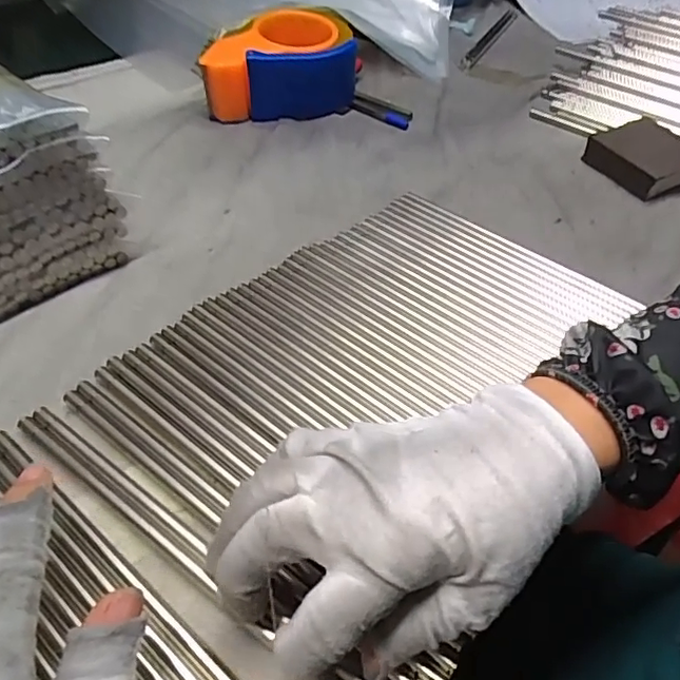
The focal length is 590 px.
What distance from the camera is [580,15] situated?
797mm

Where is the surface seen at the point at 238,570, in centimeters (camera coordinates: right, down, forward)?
(-3.5, 8.1, 20.7)

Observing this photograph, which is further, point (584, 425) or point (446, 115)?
point (446, 115)

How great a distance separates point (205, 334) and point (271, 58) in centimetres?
29.2

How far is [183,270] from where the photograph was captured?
400 millimetres

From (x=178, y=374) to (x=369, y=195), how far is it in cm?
22.3

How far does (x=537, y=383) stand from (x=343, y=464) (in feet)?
0.312

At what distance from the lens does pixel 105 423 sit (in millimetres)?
303

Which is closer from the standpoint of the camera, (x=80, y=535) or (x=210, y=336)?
(x=80, y=535)

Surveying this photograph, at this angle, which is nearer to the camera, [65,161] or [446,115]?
[65,161]

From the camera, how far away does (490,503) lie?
20.5cm

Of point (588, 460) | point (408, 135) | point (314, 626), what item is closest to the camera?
point (314, 626)

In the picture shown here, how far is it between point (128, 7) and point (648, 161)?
548mm

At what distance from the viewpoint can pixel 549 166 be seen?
517mm

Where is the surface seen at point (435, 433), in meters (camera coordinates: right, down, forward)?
(0.039, 0.038, 0.233)

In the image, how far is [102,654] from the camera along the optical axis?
0.621 feet

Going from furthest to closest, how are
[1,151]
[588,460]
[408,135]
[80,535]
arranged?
[408,135] → [1,151] → [80,535] → [588,460]

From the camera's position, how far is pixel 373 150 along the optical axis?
521 millimetres

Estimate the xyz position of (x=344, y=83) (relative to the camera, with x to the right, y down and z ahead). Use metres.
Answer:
(0.005, -0.238, 0.554)

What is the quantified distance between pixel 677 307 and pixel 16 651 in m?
0.287

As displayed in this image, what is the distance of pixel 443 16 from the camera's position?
718 mm

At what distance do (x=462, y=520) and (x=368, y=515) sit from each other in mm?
33

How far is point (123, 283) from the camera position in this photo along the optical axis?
383mm
